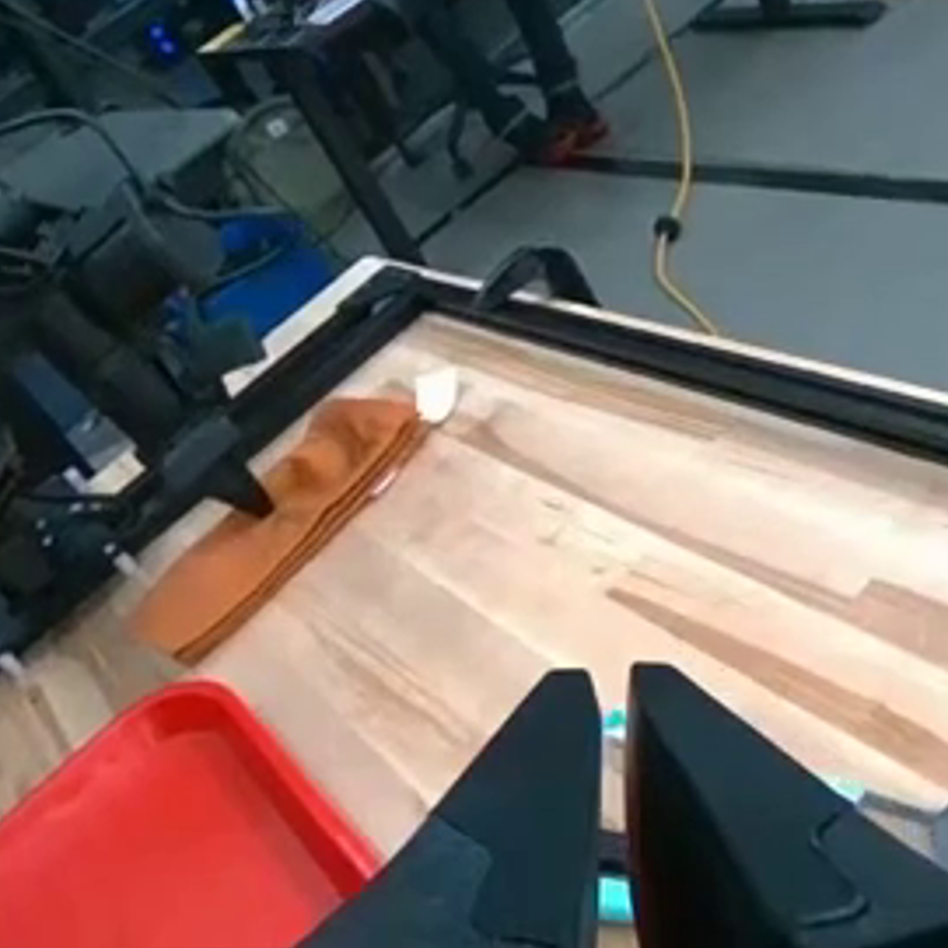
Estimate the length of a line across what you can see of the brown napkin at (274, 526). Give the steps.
Real span ≈ 23.4 cm
Opposite edges: (162, 647), (394, 399)
Apparent span = √((394 - 162)² + (647 - 399)²) = 340 px
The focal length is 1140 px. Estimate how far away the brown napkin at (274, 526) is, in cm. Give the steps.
Depth = focal length · real span / apparent span = 1140 · 23.4 / 340 = 78.5 cm
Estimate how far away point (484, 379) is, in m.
0.800
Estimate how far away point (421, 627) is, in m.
0.627
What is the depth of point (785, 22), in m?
3.317
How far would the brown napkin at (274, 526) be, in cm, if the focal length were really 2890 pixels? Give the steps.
Depth = focal length · real span / apparent span = 2890 · 23.4 / 340 = 198.9 cm
